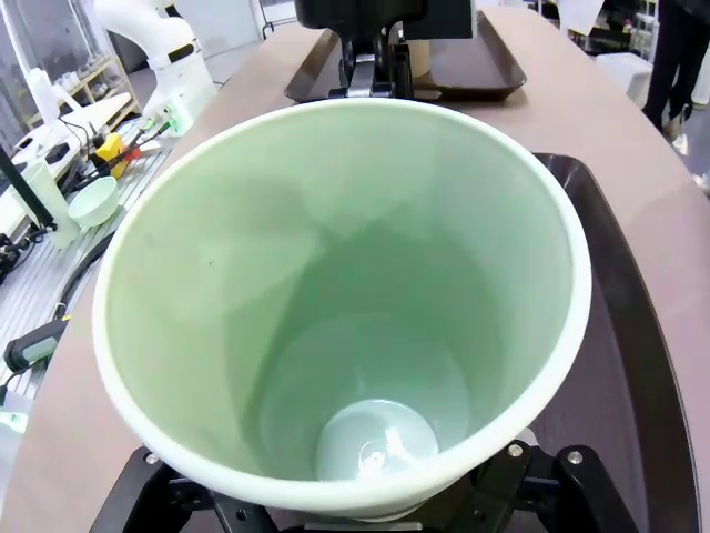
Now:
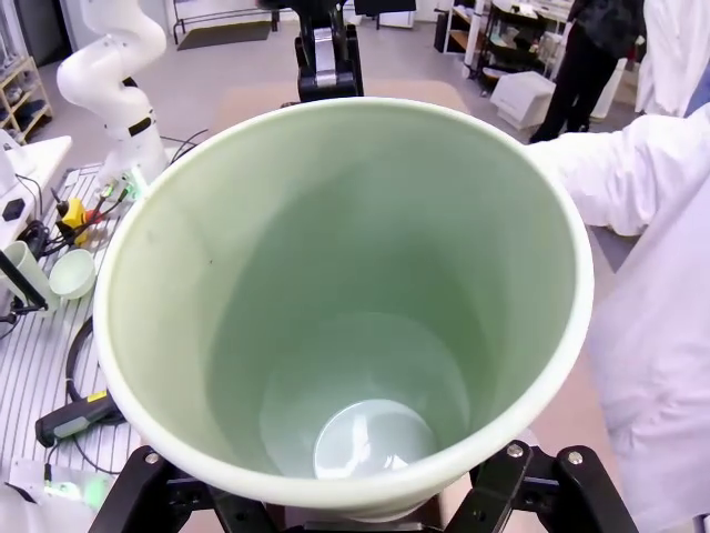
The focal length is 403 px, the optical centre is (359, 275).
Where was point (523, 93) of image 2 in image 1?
[622, 71]
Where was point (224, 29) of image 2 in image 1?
hidden
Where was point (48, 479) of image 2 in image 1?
[2, 405]
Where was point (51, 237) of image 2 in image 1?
[86, 172]
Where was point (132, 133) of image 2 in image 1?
[172, 60]
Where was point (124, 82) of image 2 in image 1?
[167, 11]
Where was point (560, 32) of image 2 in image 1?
[651, 13]
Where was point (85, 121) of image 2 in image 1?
hidden
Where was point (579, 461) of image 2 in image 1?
on the gripper
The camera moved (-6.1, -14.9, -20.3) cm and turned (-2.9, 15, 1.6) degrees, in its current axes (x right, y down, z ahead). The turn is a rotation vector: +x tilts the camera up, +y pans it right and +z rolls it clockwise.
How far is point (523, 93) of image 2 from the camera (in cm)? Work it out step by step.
In image 1: (622, 71)
Lens distortion: too large to triangulate
Estimated depth ≈ 224.8 cm
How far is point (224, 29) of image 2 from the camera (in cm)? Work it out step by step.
In image 1: hidden, so can't triangulate
Estimated depth ≈ 343.6 cm
